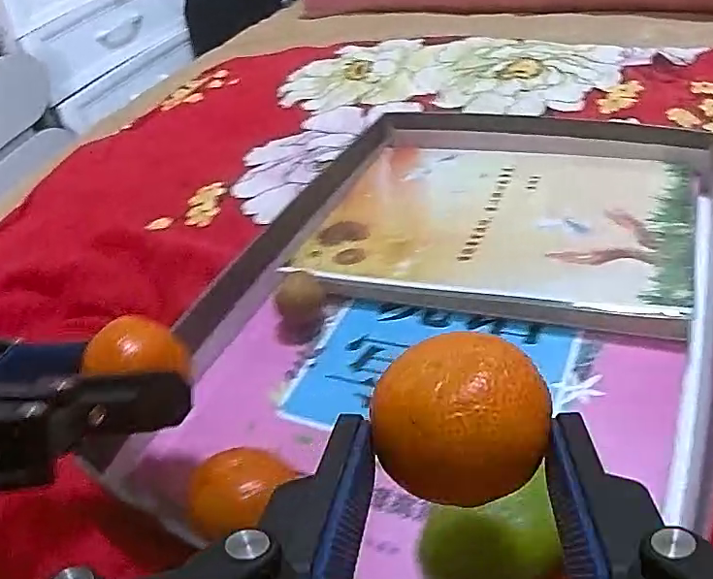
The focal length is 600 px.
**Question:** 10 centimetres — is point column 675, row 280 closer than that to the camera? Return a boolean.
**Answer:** false

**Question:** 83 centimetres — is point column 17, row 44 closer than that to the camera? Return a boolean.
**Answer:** false

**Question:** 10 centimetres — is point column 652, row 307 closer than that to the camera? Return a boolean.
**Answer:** false

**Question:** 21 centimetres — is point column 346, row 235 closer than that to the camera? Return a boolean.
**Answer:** false

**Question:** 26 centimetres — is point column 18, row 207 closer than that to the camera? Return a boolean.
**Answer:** false

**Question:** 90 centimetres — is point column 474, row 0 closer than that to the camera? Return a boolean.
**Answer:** true

